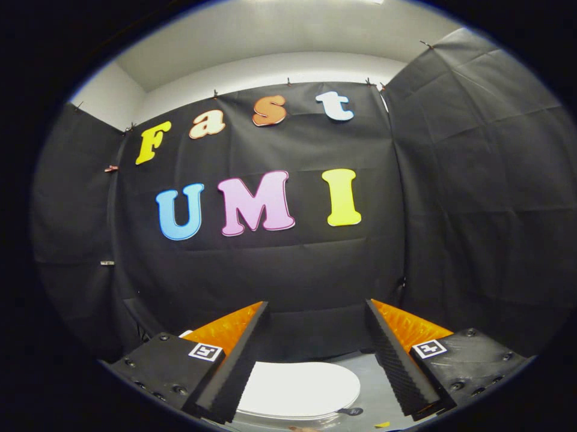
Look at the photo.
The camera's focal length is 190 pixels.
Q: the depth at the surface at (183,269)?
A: 91.0 centimetres
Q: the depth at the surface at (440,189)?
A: 60.7 centimetres
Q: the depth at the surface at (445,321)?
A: 52.6 centimetres
